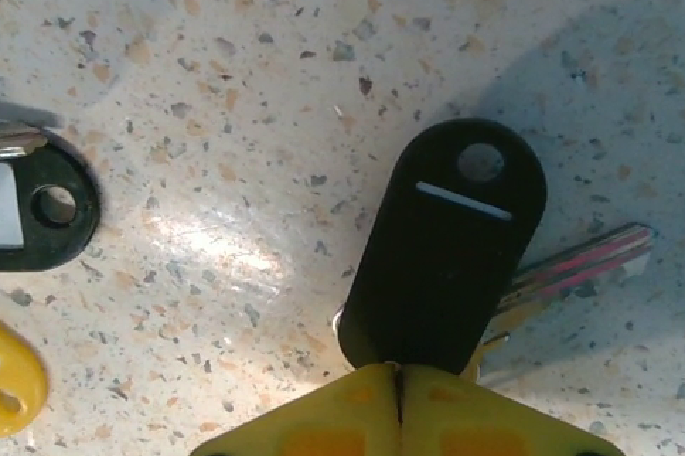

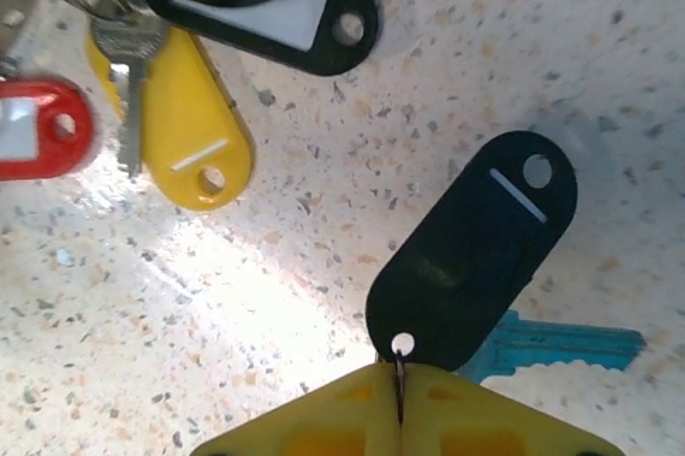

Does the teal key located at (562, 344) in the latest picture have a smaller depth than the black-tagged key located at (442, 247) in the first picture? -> no
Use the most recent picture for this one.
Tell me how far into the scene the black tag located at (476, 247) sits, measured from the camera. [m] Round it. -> 0.10
